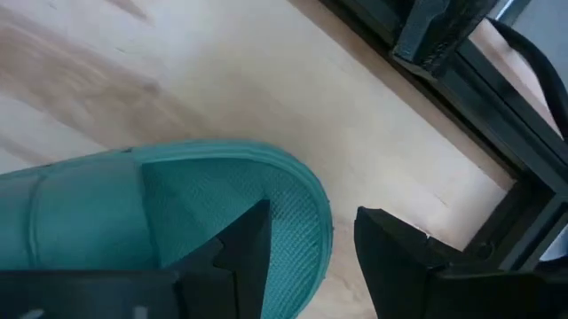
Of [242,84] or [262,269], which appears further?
[242,84]

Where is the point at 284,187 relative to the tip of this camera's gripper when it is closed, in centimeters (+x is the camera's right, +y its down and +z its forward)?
(-1.1, -0.7, 1.0)

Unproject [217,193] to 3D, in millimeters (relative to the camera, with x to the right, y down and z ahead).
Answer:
(-27, 13, 117)

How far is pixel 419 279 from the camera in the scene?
6.2cm

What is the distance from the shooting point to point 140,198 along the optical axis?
8.6 cm

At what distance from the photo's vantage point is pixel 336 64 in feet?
0.395

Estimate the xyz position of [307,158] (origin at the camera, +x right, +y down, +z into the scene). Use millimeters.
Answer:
(10, -1, 127)

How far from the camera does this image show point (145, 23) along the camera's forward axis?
10.3 cm

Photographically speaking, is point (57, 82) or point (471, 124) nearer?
point (57, 82)

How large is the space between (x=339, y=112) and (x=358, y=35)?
0.032 meters

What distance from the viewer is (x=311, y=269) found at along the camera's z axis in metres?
0.124

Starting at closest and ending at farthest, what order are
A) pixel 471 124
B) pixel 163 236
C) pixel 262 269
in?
1. pixel 262 269
2. pixel 163 236
3. pixel 471 124

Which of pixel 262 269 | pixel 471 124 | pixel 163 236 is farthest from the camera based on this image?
pixel 471 124

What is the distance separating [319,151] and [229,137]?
0.129ft

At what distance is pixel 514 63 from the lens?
137 mm

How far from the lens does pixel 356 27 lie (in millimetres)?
116

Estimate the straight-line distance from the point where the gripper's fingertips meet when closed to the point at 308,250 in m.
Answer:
0.024

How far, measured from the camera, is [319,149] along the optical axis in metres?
0.127

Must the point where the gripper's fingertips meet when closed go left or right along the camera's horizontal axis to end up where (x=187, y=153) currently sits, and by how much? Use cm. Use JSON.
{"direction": "left", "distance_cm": 4.6}

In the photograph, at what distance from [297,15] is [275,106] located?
0.120ft

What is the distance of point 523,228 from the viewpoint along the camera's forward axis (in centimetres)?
14.4

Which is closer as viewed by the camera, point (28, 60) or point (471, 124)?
point (28, 60)

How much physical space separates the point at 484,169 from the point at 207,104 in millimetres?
141

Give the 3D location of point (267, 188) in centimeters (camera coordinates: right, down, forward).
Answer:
(-0.7, 1.1, 11.9)

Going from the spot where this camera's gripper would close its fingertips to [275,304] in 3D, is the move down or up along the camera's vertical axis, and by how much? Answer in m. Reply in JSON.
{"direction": "down", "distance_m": 0.044}

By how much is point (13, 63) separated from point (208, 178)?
0.250ft

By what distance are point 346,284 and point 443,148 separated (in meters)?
0.083
